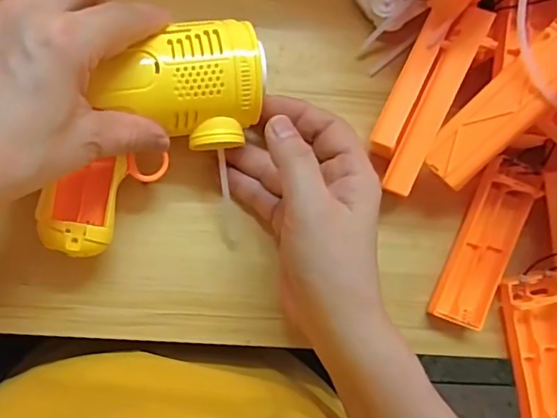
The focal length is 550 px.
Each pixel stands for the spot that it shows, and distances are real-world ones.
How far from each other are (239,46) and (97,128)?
9.0 centimetres

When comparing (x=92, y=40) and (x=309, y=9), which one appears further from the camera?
(x=309, y=9)

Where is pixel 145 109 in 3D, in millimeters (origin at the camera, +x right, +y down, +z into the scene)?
(-71, -52, 289)

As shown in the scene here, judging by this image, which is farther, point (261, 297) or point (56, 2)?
point (261, 297)

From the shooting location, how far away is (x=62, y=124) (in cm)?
23.4

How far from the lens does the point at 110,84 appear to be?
0.922 feet

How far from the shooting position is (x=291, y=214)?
28.0 cm

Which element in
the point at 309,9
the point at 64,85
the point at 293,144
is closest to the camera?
the point at 64,85

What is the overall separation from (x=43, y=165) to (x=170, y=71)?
89 mm

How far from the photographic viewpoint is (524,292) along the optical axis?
0.380m

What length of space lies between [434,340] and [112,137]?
0.821ft

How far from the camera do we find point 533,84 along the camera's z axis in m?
0.323

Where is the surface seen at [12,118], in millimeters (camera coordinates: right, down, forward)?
(-110, -38, 219)

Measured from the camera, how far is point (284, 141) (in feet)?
0.955

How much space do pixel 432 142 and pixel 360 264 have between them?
10.3 cm

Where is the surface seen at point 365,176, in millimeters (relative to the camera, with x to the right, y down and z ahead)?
(45, -16, 303)

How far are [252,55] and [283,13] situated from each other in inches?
3.39

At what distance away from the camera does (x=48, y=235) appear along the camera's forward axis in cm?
29.1

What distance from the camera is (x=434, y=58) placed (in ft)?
1.138

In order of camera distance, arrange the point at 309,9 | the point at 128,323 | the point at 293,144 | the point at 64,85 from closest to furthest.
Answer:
1. the point at 64,85
2. the point at 293,144
3. the point at 128,323
4. the point at 309,9

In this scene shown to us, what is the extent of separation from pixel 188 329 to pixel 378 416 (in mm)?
125

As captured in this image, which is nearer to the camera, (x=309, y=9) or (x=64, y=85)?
(x=64, y=85)

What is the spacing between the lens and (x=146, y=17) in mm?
275
